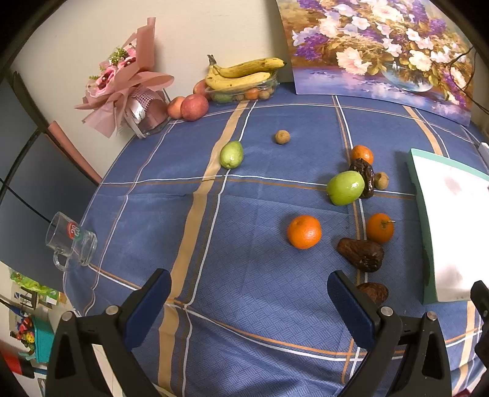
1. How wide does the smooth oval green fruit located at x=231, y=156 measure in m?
0.04 m.
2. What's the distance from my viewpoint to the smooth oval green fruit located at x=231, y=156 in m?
0.28 m.
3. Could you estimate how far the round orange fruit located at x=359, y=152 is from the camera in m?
0.22 m.
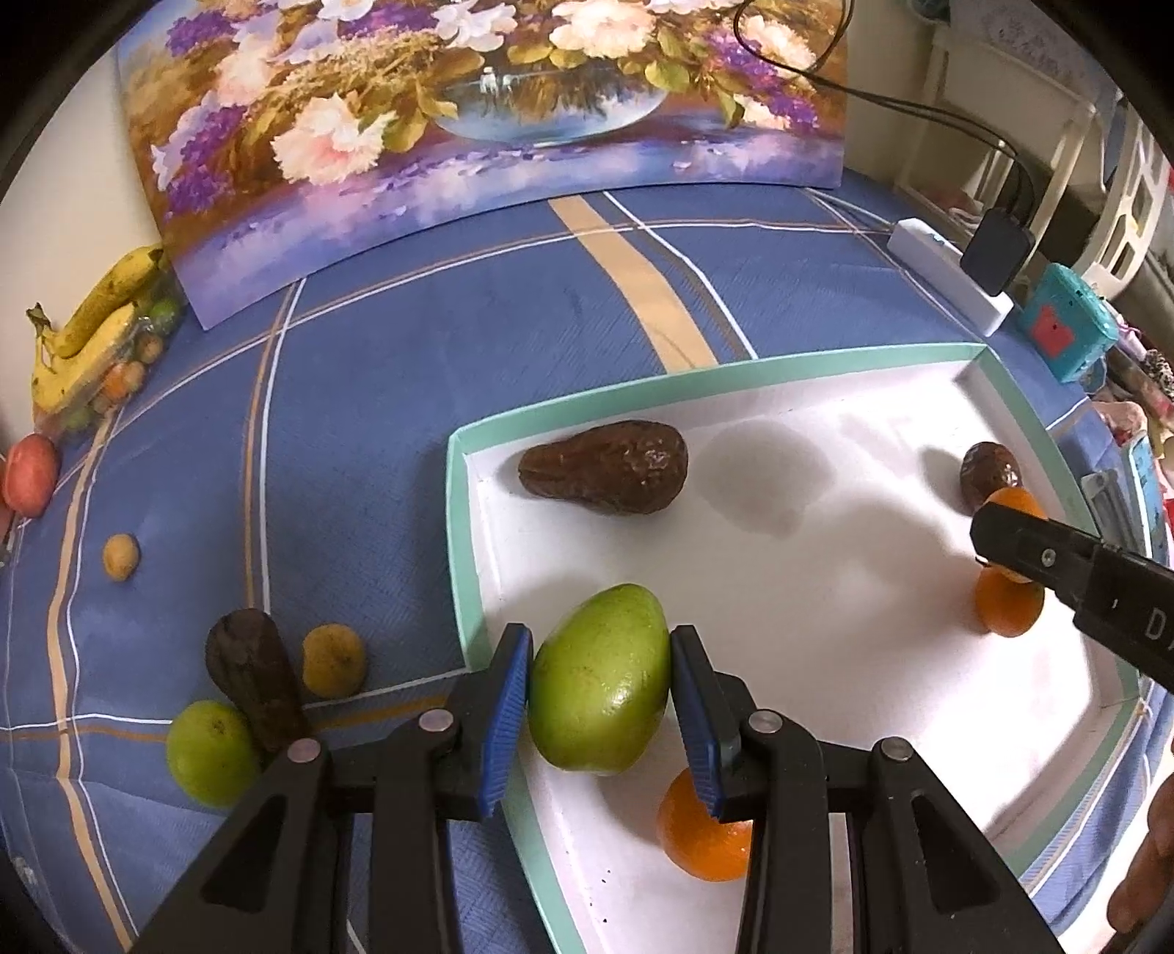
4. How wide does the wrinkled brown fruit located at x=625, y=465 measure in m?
0.03 m.
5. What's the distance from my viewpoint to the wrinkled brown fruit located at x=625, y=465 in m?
0.14 m.
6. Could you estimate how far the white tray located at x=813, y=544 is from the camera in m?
0.15 m.
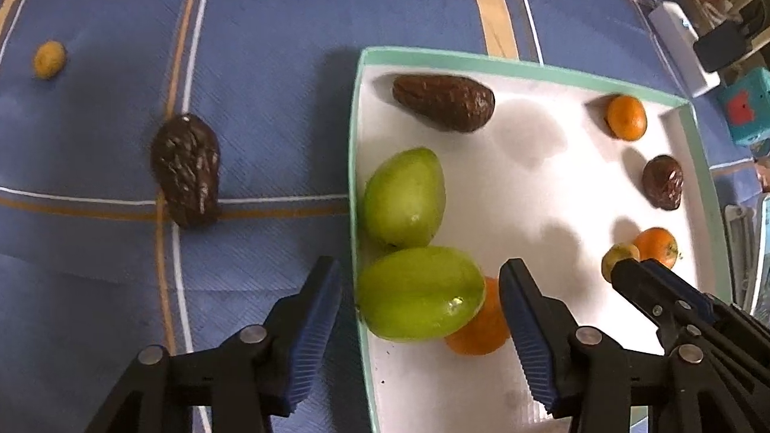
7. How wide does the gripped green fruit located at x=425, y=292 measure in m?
0.05 m.
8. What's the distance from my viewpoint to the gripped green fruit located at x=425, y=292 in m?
0.12 m.
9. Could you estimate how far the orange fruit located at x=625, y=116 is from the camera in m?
0.23 m.
